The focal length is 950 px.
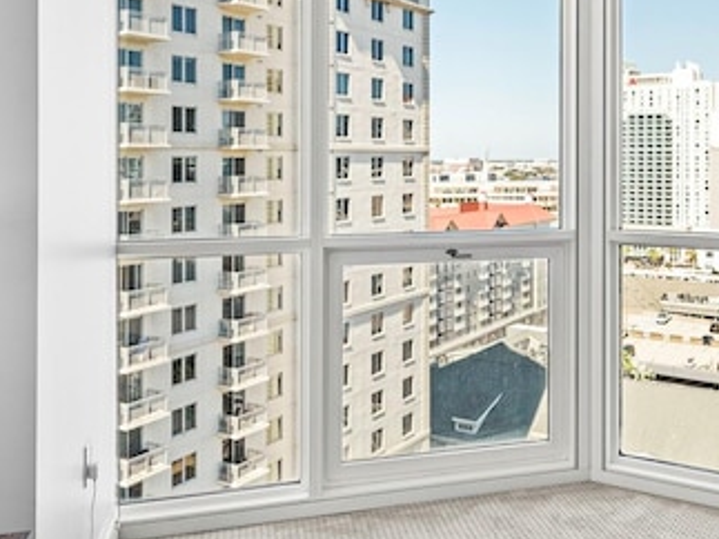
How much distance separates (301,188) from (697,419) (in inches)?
62.5

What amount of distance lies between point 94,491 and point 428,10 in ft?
6.05

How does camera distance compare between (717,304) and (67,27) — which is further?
(717,304)

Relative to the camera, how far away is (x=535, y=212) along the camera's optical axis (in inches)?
134

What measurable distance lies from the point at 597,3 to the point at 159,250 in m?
1.72

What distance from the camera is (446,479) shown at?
3.38 m

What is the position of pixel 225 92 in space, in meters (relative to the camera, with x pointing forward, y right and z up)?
(3.11, -0.43, 0.58)

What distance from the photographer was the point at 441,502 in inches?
132

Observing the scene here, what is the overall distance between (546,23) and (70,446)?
6.82ft

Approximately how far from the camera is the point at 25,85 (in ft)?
6.53

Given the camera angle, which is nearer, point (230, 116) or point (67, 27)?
point (67, 27)

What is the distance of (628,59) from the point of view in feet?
10.7

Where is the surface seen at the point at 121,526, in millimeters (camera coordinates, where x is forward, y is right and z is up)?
(3140, -721, -783)

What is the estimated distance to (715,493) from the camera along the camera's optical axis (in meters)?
3.18

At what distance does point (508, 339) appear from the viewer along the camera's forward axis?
3.42m

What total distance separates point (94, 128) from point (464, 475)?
173cm

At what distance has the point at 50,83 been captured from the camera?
210 cm

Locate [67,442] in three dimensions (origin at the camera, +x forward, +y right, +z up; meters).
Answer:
(2.42, -0.69, -0.40)

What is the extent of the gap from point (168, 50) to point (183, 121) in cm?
23

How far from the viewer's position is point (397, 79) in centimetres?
327
